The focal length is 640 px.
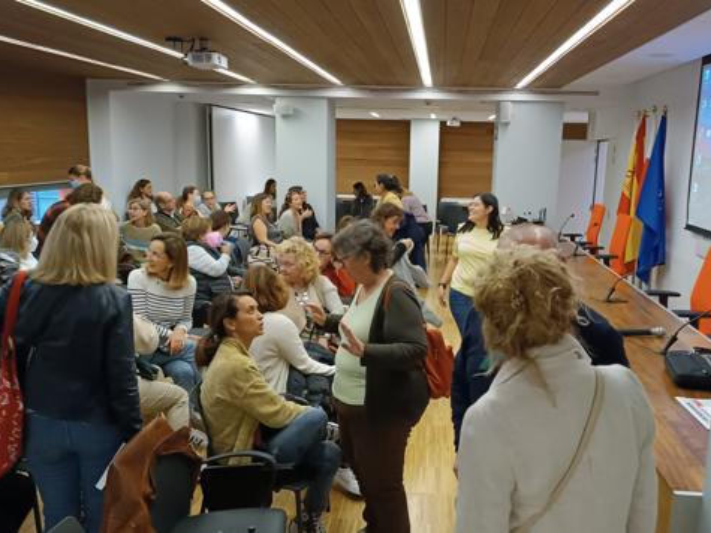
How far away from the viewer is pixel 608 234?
28.9 ft

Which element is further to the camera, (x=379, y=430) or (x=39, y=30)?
(x=39, y=30)

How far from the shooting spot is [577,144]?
13218 millimetres

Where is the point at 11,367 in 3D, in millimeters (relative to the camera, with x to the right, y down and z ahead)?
(-1181, 348, 2295)

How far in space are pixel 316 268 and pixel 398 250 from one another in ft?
2.15

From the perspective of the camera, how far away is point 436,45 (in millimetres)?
5248

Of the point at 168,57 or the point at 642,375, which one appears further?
the point at 168,57

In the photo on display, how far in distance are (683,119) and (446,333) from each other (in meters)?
3.24

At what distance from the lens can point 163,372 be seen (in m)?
3.92

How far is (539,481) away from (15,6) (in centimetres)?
450

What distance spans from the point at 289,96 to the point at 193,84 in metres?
1.33

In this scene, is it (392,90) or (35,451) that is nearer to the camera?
(35,451)

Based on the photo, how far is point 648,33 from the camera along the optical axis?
4.54 m

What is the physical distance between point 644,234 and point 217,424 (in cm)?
568

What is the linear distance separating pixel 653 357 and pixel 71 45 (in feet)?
18.4

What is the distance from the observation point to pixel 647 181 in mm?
6749

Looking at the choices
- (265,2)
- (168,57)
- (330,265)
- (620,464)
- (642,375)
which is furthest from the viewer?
(168,57)

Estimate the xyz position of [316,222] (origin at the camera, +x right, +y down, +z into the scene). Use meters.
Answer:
(-0.55, -0.64, 9.32)

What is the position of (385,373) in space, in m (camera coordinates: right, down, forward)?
(0.12, 0.41, 2.47)

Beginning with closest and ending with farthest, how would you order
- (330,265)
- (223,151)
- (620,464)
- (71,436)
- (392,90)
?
(620,464), (71,436), (330,265), (392,90), (223,151)

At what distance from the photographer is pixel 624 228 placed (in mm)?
7104

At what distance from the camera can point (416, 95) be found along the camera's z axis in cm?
893

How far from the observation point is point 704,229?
5.64 meters
